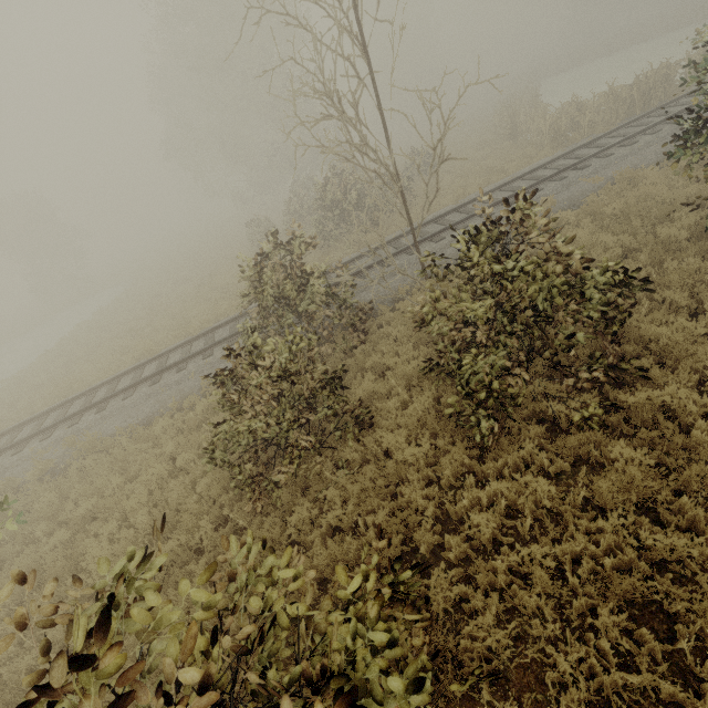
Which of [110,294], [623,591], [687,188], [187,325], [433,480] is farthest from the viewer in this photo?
[110,294]

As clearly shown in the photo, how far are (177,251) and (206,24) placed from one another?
2013cm

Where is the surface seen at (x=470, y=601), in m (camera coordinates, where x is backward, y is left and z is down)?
(-4.45, -1.47, 3.11)

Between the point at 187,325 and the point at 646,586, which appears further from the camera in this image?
the point at 187,325

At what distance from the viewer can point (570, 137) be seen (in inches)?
658

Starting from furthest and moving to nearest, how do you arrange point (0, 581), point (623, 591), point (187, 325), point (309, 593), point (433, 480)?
point (187, 325)
point (0, 581)
point (433, 480)
point (623, 591)
point (309, 593)

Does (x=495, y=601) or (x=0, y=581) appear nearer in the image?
(x=495, y=601)

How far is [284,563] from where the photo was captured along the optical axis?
299 cm

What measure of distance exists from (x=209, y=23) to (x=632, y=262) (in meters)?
34.5

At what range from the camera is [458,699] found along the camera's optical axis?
393 cm

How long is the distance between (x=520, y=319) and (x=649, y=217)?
7.74 metres

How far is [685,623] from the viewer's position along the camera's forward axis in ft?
12.2

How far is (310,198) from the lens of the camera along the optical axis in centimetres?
2714

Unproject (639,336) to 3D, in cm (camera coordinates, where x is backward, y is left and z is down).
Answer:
(-672, -543, -33)

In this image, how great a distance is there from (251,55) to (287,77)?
4.79 meters

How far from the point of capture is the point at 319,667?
245 centimetres

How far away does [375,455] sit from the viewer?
22.7 feet

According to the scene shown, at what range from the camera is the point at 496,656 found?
4.10 metres

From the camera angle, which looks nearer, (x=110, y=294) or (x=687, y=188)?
(x=687, y=188)
